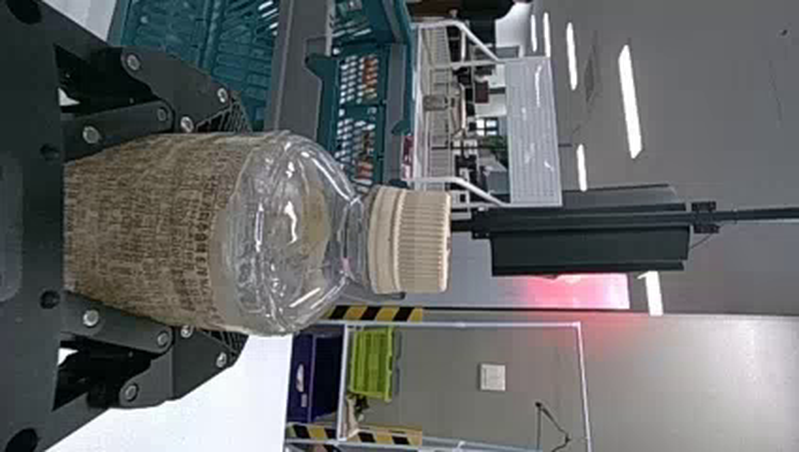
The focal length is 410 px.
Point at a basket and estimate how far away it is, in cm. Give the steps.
Location: (370, 362)
Endpoints: (371, 330), (371, 396)
Span in pixels = 396 - 330 = 66 px
Physical span ≈ 30.2 cm
Depth = focal length · physical span / span in pixels = 410 · 30.2 / 66 = 187.6 cm
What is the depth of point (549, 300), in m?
2.188
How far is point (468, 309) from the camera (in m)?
2.283
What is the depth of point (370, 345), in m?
1.984
